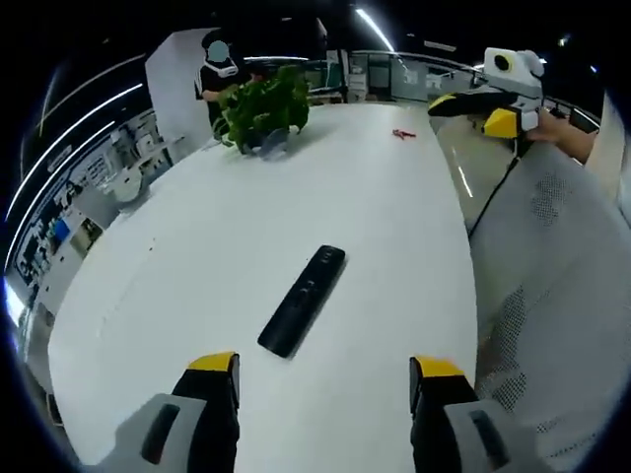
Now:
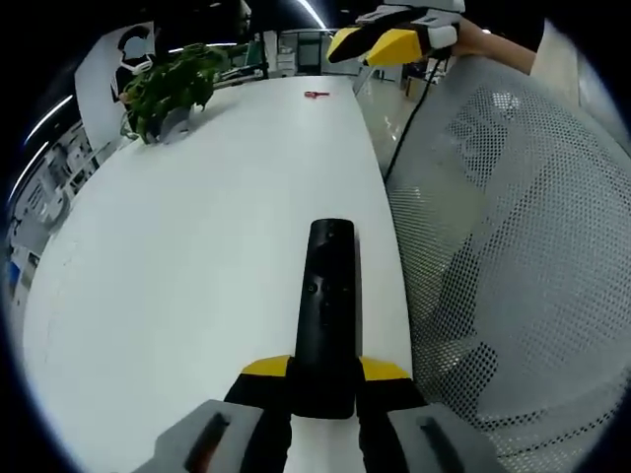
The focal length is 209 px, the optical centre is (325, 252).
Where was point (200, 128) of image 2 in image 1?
[299, 152]
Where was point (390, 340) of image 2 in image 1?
[462, 352]
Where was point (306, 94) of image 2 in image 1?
[394, 132]
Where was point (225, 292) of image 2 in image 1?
[358, 307]
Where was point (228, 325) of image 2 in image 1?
[360, 331]
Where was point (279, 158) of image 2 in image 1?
[388, 203]
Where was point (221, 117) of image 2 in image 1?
[318, 144]
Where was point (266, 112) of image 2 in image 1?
[363, 149]
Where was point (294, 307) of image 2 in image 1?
[407, 324]
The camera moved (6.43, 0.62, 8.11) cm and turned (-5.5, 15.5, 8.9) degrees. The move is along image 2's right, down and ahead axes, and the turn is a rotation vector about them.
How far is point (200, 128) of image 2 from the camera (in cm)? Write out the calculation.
In image 1: (299, 152)
Lens distortion: too large to triangulate
Depth: about 39.4 cm
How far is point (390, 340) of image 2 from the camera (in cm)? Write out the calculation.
In image 1: (462, 352)
Lens distortion: too large to triangulate
Depth: about 13.7 cm
